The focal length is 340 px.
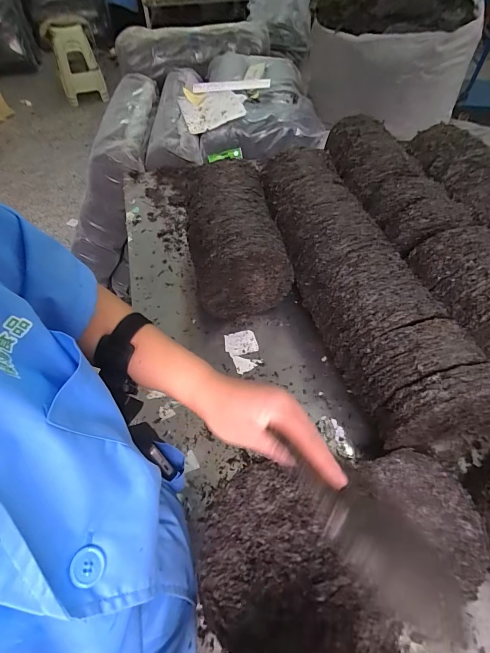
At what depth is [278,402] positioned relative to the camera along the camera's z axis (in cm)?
29.3

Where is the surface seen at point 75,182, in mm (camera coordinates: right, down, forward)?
(-1118, -947, 2250)

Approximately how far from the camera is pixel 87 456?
0.22 meters

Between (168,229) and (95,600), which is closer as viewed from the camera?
(95,600)

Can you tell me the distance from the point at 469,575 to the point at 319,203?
681 mm

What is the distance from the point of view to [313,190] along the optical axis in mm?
757

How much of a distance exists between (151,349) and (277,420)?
136 mm

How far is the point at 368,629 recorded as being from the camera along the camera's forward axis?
1.016 ft

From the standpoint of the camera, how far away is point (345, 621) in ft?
1.03

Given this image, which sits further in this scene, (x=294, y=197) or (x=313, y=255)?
(x=294, y=197)

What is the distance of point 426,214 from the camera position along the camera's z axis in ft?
2.34

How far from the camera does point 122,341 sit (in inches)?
13.18

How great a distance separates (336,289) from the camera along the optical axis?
639mm

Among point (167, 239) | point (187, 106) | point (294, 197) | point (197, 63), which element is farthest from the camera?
point (197, 63)

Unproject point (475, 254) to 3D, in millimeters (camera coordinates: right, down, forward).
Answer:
(432, -136, 639)

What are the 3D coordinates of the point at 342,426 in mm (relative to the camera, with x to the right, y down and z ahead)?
(188, 193, 656)

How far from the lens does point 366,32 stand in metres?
1.05

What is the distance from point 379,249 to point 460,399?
309mm

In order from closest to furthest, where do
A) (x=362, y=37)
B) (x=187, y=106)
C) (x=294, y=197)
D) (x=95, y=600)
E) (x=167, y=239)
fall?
(x=95, y=600)
(x=294, y=197)
(x=167, y=239)
(x=362, y=37)
(x=187, y=106)

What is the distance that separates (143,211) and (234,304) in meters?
0.49

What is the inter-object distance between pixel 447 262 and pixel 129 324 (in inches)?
24.02

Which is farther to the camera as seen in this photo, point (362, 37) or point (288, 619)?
point (362, 37)

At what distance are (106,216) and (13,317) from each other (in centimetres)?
118.4
